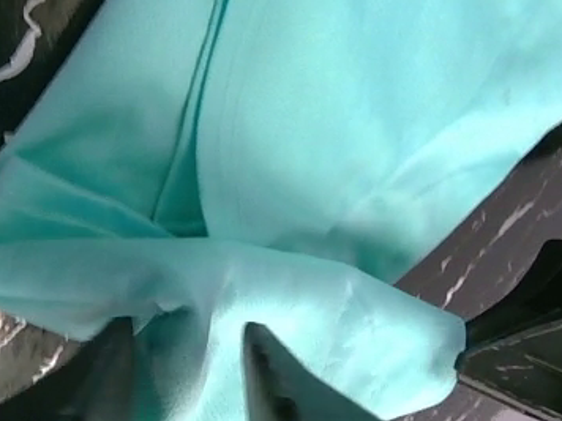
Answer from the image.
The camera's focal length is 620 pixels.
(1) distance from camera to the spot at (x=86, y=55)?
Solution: about 16 cm
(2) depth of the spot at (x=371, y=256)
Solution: about 29 cm
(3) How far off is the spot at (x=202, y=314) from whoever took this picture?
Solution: about 16 cm
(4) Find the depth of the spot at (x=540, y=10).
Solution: about 25 cm
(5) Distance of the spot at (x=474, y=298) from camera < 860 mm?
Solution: yes
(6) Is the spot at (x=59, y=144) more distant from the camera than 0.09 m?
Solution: yes
